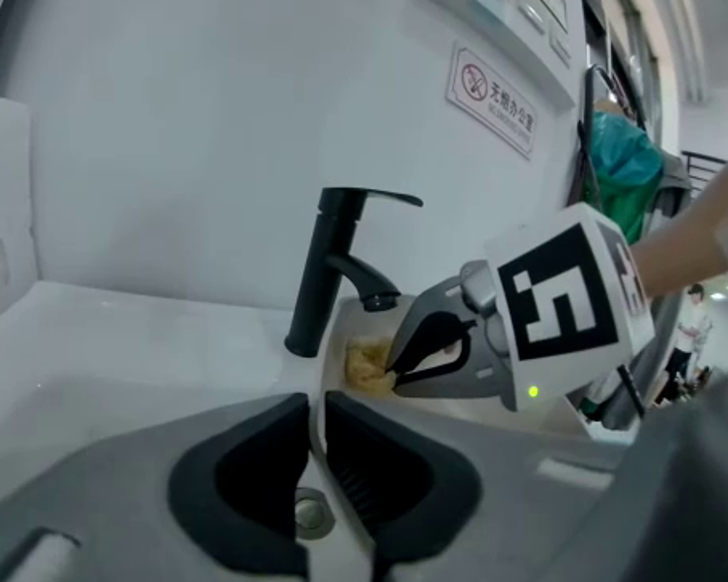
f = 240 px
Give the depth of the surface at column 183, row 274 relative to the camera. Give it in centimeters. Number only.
25.1
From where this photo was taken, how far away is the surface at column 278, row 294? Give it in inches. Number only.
12.4
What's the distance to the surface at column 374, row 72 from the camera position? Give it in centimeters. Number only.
25.7
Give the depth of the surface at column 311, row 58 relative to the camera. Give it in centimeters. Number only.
21.8
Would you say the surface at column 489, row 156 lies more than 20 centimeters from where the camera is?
yes
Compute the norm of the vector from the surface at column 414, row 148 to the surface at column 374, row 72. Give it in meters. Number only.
0.119
